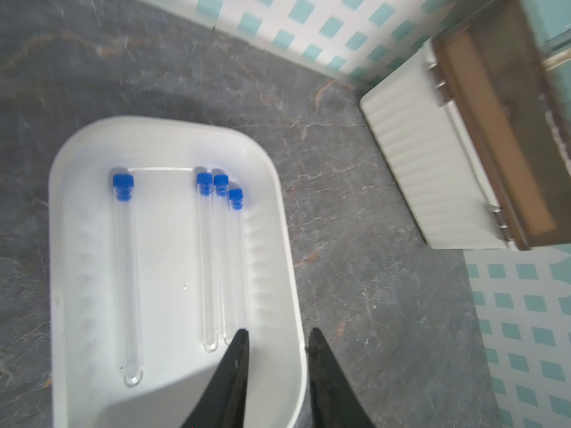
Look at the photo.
Prompt: What distance is the white tray @ (168, 141) from the camera at?
Response: Roughly 19 cm from the viewpoint.

Prompt: What's the distance to the surface at (520, 383) from the camera position?
Response: Estimated at 54 cm.

Prompt: distance from the white tray @ (168, 141) to the surface at (520, 383)?
Response: Estimated: 80 cm.

Prompt: Now find how far the surface at (552, 90) is from the surface at (220, 208).
Response: roughly 41 cm

Prompt: From the camera's viewpoint, is the surface at (20, 33) closer in than the surface at (538, 144)? Answer yes or no.
Response: Yes.

Prompt: Give the depth of the surface at (100, 175) relative to the camera.
Response: The camera is 19 cm from the surface at (100, 175).

Prompt: From this vantage point, how far off is the surface at (188, 220)?
Response: 24 cm, roughly.

Prompt: camera to the surface at (220, 208) distance pls
Response: About 26 cm.

